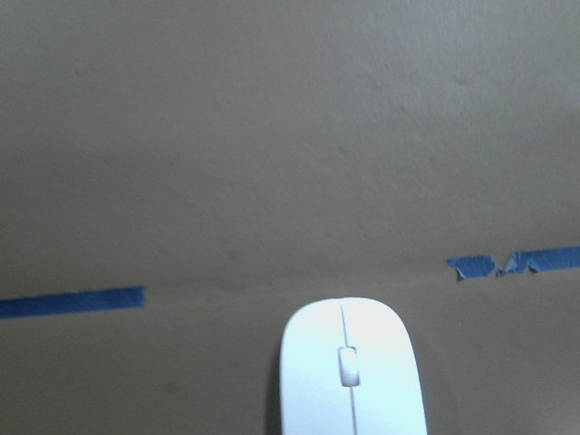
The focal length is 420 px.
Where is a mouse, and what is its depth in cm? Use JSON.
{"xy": [349, 375], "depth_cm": 16.9}
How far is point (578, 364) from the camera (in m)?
0.188
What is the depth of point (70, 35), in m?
0.217
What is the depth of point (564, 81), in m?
0.205
